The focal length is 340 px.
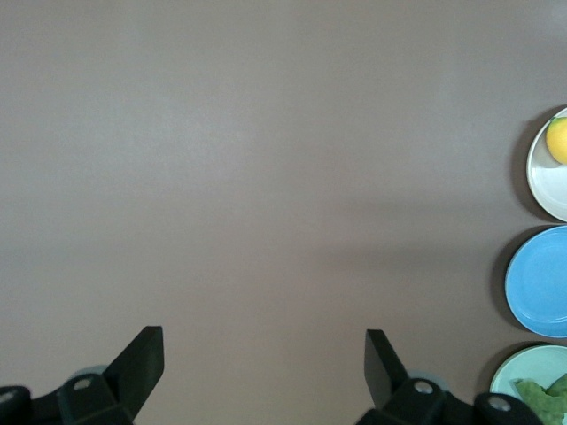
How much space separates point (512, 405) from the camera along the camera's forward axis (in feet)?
0.310

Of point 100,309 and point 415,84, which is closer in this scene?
point 415,84

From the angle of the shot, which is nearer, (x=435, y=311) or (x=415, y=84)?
(x=415, y=84)

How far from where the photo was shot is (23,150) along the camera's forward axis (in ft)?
1.858

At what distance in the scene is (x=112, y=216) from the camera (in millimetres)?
580

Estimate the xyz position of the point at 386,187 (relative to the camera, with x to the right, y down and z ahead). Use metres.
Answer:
(0.168, -0.048, 0.573)

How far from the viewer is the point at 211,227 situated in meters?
0.582

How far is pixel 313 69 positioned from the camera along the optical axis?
0.550 metres

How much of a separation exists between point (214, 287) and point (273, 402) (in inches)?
9.43

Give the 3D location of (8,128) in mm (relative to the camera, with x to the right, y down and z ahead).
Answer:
(-458, -144, 562)

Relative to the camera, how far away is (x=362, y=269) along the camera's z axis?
1.939 ft

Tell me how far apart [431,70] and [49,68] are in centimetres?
61.8

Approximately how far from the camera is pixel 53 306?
1.968ft

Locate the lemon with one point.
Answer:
(558, 139)

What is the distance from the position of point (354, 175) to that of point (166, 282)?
1.219 feet

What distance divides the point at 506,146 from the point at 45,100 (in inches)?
30.02

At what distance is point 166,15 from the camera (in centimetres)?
54.0
